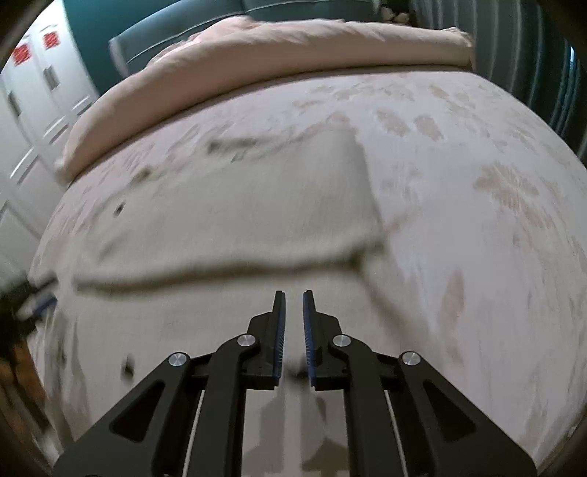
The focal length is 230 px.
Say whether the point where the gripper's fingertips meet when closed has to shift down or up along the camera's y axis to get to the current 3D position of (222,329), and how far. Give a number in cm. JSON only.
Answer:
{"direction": "down", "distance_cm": 2.7}

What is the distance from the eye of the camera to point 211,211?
0.714 ft

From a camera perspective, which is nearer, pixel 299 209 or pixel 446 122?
pixel 299 209

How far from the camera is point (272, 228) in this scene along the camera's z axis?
195mm

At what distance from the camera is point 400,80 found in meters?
0.367

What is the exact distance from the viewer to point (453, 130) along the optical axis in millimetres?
243

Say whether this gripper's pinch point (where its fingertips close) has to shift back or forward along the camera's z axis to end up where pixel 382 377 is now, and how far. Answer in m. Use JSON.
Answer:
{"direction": "back", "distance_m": 0.065}

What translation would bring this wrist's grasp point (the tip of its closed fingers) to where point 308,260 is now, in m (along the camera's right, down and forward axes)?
(0.009, -0.021, 0.045)

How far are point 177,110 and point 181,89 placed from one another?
2.39 inches

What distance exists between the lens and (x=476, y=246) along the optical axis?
0.491 ft

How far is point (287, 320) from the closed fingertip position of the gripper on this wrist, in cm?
2.3

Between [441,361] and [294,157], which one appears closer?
[441,361]

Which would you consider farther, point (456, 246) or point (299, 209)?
point (299, 209)

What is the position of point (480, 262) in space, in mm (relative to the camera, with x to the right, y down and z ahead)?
(155, 19, 142)

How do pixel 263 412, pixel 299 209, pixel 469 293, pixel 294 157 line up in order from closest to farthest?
pixel 263 412
pixel 469 293
pixel 299 209
pixel 294 157

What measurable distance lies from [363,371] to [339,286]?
0.310ft

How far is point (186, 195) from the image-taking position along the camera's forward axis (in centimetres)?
24.3

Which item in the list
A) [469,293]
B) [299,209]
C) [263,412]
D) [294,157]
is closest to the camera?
[263,412]

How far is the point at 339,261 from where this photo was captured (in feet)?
0.560

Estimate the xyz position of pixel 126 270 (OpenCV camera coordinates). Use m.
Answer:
(-0.185, 0.034, 0.196)

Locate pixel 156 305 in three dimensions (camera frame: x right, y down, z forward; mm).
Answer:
(-123, 57, 167)

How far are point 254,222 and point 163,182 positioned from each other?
7.05 inches

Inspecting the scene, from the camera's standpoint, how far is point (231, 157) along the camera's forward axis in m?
0.269

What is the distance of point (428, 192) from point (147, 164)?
433 mm

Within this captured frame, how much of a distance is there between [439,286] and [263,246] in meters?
0.143

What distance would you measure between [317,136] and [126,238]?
279 millimetres

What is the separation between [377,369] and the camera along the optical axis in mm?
62
